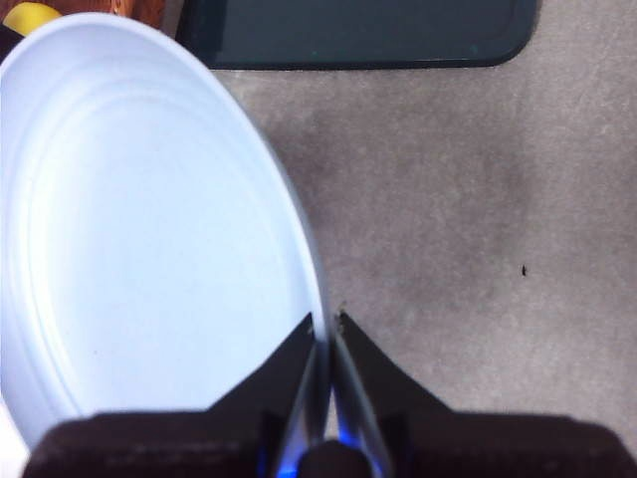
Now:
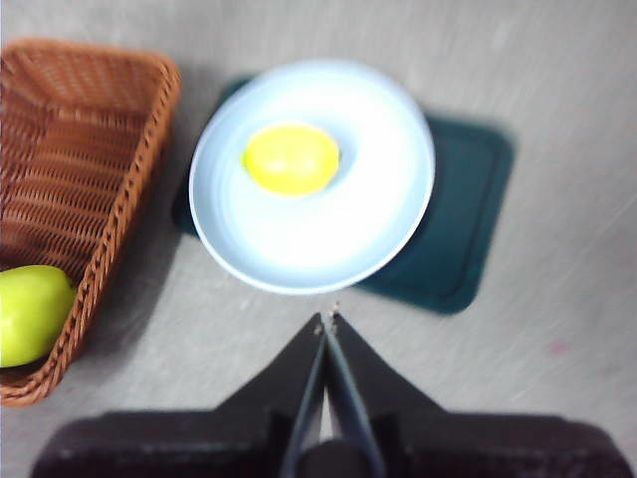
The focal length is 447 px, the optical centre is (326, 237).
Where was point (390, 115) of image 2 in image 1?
out of view
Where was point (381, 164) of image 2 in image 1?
out of view
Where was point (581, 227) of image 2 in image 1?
out of view
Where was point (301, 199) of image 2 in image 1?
out of view
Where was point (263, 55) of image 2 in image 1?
out of view
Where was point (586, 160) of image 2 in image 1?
out of view
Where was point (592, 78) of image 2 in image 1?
out of view
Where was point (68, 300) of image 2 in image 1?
hidden
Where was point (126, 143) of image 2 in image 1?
out of view
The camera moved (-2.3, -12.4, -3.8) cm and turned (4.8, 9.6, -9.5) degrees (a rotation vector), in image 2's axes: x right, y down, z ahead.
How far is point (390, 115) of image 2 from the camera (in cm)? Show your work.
Match in image 1: out of view, so can't triangulate
Estimated depth: about 37.2 cm
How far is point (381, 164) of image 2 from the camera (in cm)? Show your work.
Match in image 1: out of view, so can't triangulate
Estimated depth: about 36.9 cm
